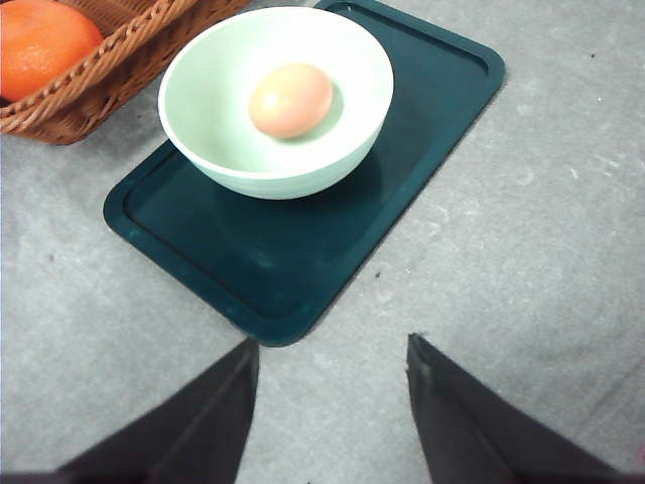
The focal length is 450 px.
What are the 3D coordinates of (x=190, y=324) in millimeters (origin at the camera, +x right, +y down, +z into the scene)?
(-81, 48, 264)

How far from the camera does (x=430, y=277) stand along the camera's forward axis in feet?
0.883

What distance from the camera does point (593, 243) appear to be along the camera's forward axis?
273 millimetres

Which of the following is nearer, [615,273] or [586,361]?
[586,361]

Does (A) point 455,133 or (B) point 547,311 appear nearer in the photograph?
(B) point 547,311

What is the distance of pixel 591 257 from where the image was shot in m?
0.269

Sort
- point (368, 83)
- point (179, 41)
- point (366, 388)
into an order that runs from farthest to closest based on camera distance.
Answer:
1. point (179, 41)
2. point (368, 83)
3. point (366, 388)

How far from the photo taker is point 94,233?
0.296 meters

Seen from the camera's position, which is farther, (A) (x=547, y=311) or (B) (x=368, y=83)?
(B) (x=368, y=83)

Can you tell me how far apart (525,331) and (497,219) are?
71 mm

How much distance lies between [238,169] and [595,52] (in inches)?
11.06

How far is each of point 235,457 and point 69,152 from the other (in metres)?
0.302

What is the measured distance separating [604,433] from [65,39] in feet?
1.280

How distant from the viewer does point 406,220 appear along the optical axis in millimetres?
288

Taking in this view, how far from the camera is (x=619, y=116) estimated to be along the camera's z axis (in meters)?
0.316

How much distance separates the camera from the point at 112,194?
30.4 centimetres

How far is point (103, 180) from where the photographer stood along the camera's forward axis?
31.5cm

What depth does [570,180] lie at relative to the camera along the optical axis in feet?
0.965

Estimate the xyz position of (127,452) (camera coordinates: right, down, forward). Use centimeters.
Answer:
(-3.2, 3.3, 7.2)

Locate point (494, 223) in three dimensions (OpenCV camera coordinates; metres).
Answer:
(0.101, -0.011, 0.283)

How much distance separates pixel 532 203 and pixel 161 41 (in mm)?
279

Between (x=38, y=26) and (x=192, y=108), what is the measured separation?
122mm

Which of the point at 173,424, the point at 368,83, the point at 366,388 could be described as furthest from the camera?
the point at 368,83
